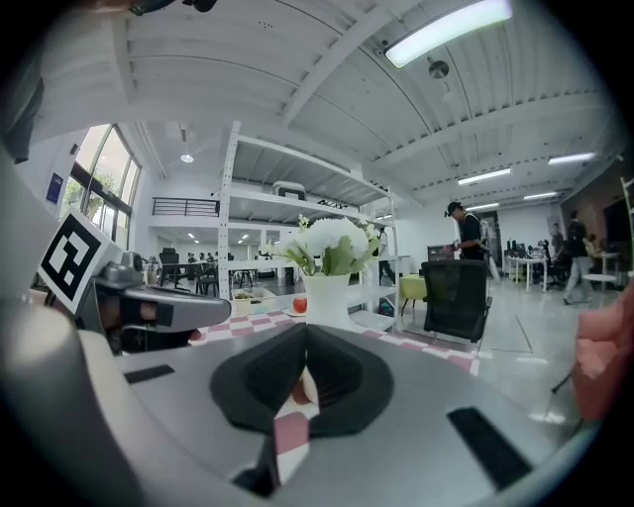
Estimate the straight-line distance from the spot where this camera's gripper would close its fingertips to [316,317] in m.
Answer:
0.13

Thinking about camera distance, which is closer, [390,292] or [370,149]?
[390,292]

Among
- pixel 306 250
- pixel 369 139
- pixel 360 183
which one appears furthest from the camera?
pixel 369 139

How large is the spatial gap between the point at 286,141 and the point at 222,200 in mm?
1574

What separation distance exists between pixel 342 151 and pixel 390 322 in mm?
2642

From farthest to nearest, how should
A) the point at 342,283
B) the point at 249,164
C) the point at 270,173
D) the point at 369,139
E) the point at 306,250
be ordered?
the point at 369,139 → the point at 270,173 → the point at 249,164 → the point at 342,283 → the point at 306,250

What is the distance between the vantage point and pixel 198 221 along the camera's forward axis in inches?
196.91

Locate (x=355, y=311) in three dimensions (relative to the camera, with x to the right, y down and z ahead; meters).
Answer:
(0.708, 0.909, 2.169)

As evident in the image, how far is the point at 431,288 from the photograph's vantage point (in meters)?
1.03

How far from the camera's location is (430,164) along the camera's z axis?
7.976 ft

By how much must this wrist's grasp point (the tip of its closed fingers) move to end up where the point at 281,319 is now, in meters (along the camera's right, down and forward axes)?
(-0.117, 0.249, 0.531)

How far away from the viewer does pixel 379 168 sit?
8.500 ft

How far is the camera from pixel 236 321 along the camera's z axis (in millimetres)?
590

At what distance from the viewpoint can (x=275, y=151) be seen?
961 millimetres

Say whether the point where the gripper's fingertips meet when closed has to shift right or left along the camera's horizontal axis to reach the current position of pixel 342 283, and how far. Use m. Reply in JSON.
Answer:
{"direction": "right", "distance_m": 0.057}

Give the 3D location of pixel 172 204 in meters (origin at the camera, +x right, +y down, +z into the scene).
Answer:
(-5.223, -1.854, 4.391)

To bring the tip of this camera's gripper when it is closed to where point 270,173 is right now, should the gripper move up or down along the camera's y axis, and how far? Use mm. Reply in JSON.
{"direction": "up", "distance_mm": 812}

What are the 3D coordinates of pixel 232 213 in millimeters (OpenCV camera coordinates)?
(-660, -338, 1179)

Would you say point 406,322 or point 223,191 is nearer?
point 223,191

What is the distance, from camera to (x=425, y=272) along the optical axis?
1.06 m

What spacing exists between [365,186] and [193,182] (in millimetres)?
6509

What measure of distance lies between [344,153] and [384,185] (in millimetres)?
1275

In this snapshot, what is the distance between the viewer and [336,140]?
2045 millimetres

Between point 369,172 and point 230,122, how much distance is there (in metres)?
2.38

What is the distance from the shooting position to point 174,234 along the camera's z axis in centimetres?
476.1

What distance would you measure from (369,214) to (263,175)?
175.0 centimetres

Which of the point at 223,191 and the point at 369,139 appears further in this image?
the point at 369,139
